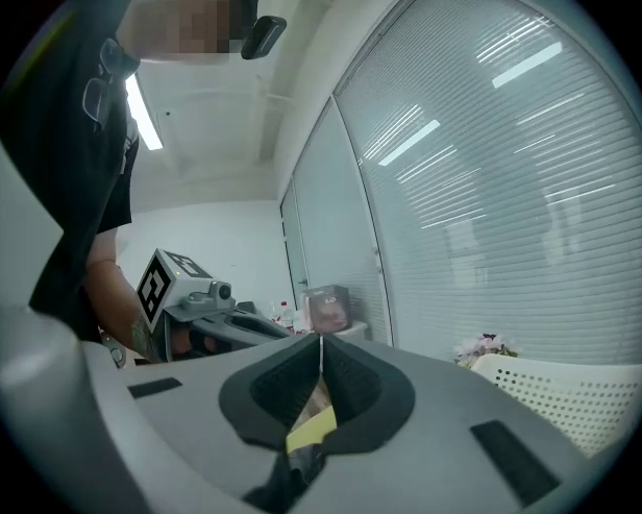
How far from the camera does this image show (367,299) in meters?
0.879

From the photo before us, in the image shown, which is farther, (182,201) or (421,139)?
(182,201)

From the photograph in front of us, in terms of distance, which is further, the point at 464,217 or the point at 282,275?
the point at 282,275

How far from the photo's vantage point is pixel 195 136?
5.684 ft

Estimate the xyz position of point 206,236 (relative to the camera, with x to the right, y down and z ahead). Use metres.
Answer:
(-1.845, -0.332, 2.212)

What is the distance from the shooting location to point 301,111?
133.3cm

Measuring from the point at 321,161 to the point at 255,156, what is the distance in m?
2.106

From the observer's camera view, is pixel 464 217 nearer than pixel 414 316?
Yes

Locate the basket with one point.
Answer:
[569,389]

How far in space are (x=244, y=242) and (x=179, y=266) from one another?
8.312 ft

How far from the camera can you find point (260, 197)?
2.650m

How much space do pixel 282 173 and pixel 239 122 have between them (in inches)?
43.04

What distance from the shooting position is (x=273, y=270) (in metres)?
2.530

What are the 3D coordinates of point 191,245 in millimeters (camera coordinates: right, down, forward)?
(-2086, -177, 2111)

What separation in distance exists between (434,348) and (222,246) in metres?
2.761

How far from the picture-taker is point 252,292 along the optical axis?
2373mm

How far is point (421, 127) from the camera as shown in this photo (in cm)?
44.8

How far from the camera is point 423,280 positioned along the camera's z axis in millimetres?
573
